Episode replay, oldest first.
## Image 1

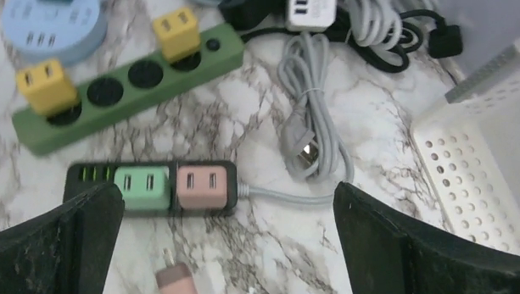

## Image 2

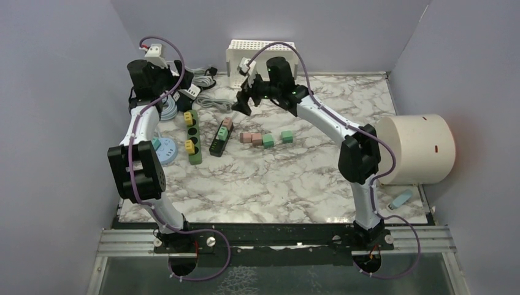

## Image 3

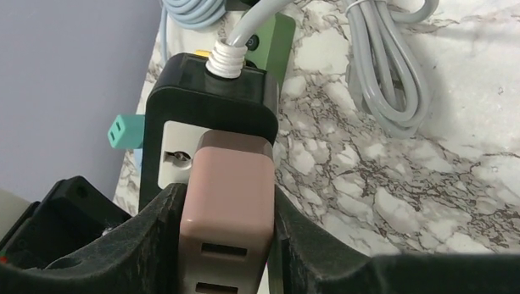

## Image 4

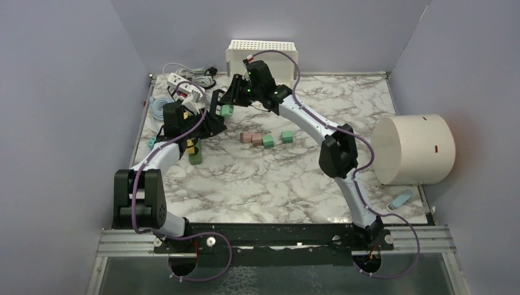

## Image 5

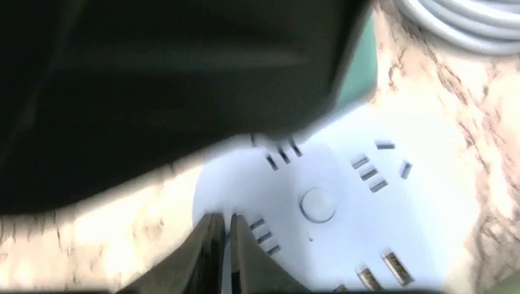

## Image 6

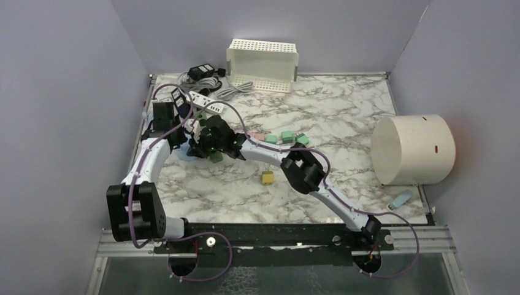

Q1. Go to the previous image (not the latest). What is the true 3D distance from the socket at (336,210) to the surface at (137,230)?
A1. 97 mm

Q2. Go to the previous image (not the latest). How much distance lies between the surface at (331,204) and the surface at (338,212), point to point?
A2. 4 mm

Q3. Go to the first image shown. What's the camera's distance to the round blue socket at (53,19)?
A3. 397 mm

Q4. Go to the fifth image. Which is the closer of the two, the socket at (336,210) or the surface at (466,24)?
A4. the socket at (336,210)

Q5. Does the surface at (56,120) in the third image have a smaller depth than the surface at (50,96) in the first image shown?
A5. no

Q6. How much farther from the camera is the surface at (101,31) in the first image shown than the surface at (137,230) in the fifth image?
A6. 239 mm

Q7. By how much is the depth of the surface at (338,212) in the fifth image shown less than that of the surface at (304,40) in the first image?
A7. 243 mm

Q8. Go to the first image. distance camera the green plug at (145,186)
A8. 290 mm

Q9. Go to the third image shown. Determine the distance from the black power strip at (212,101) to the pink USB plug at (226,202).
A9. 38 mm

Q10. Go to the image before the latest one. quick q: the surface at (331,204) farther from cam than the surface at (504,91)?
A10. no

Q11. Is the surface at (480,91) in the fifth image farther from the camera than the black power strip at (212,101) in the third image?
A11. yes

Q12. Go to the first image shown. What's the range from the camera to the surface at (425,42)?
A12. 468 mm

